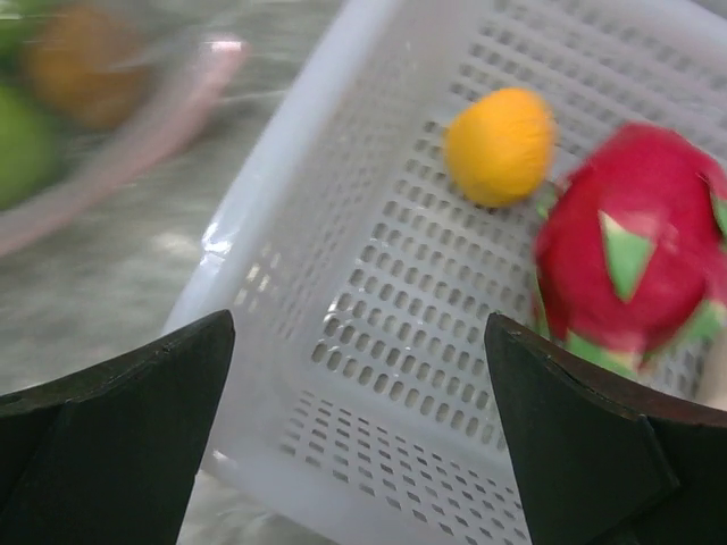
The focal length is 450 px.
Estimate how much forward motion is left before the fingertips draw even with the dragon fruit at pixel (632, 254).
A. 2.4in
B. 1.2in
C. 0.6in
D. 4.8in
A
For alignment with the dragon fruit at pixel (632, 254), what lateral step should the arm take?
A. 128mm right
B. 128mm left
A
